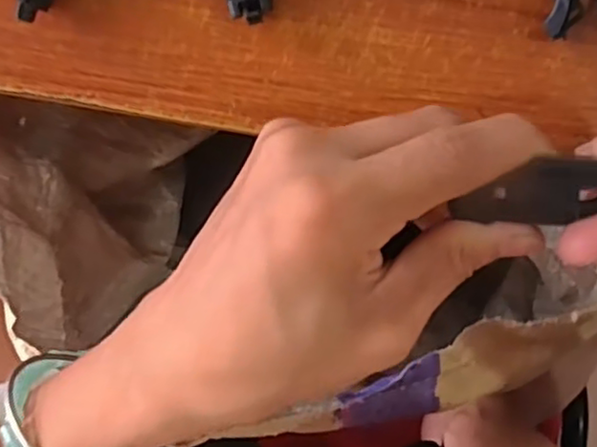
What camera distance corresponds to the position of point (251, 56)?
0.247 m

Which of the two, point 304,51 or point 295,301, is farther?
point 304,51

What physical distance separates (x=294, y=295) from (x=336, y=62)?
12.1 cm

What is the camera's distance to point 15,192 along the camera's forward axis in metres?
0.307

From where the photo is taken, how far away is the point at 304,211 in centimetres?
14.7

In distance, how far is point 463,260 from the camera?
0.174 meters

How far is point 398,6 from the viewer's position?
240 millimetres

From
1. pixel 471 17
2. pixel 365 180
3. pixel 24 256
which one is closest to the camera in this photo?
pixel 365 180

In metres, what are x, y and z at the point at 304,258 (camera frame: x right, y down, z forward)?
(0.002, 0.008, 0.150)

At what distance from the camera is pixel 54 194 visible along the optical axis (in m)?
0.327

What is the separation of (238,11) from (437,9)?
0.076 metres

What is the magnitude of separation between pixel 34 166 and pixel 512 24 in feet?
0.748

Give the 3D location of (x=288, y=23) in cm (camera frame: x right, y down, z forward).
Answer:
(-0.3, -7.8, 24.4)

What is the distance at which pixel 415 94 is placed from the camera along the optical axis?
0.244m

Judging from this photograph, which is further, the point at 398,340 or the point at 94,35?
the point at 94,35

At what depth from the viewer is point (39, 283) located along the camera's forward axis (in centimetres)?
30.3

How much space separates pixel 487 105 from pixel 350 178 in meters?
0.118

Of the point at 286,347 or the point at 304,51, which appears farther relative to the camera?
the point at 304,51

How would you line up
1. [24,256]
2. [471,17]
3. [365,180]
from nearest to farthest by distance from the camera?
[365,180] < [471,17] < [24,256]

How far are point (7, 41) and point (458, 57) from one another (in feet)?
0.565

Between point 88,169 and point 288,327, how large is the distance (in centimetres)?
23.0

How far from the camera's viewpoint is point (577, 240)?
0.162 metres

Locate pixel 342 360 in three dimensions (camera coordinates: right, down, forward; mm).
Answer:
(12, 35, 167)
